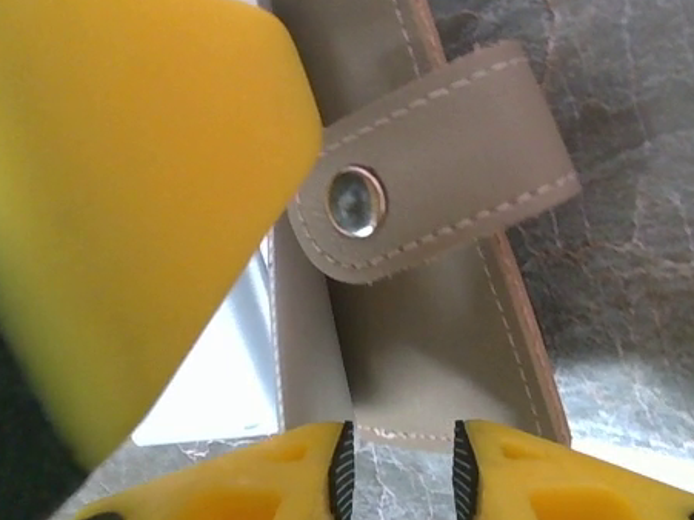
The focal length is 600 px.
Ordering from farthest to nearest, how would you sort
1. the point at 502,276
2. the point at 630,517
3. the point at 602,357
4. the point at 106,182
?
the point at 602,357, the point at 502,276, the point at 630,517, the point at 106,182

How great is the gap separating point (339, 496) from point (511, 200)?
47 millimetres

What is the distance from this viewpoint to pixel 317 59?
0.097 metres

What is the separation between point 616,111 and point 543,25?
2.0cm

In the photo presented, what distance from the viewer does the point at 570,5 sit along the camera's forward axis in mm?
98

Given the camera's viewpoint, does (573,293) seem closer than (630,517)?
No

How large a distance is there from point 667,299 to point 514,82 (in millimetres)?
53

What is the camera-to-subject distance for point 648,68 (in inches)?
3.66

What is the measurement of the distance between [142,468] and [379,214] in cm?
17.2

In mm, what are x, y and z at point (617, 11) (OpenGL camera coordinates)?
(45, 41, -94)

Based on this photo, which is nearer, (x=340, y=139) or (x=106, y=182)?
(x=106, y=182)

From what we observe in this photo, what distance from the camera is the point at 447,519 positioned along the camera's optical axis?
13.9cm

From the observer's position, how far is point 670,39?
90 mm

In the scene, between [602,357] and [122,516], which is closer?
[122,516]

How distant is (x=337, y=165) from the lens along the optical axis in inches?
3.23

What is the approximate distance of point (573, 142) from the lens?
0.339 feet

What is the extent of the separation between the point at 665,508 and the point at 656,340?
46 millimetres

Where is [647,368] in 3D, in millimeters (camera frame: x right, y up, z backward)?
(54, -19, -104)

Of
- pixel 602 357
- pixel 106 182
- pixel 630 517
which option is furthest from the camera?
pixel 602 357

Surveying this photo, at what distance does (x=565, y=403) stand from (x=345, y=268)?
0.058 m

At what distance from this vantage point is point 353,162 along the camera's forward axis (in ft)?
0.265

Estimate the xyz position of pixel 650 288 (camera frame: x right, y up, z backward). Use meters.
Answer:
(0.053, -0.005, -0.101)

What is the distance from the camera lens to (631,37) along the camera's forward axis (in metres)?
0.094
